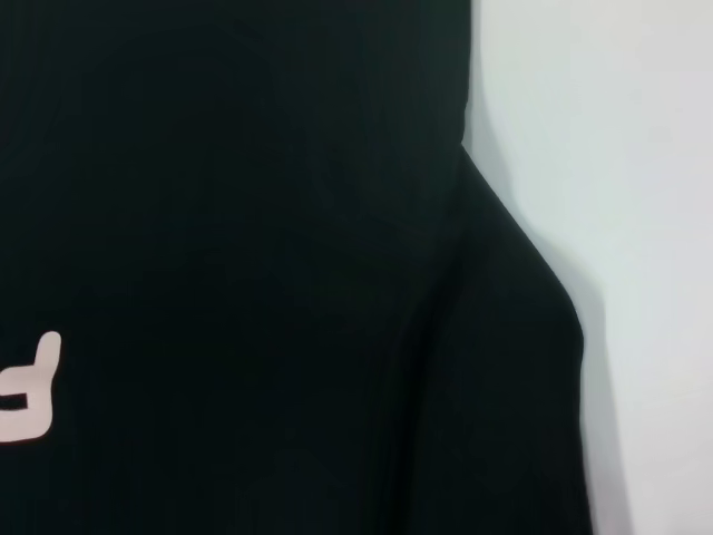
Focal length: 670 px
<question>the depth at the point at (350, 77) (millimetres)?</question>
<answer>Its depth is about 306 mm.</answer>
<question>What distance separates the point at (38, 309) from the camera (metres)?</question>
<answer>I'd say 0.315 m.</answer>
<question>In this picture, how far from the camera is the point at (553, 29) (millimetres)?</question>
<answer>About 281 mm.</answer>
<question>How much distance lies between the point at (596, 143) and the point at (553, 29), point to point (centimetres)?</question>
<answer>Looks like 5.9 cm.</answer>
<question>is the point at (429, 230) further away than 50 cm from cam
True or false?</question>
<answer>False.</answer>
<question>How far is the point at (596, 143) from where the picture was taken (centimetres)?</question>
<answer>The camera is 25.4 cm from the point at (596, 143).</answer>
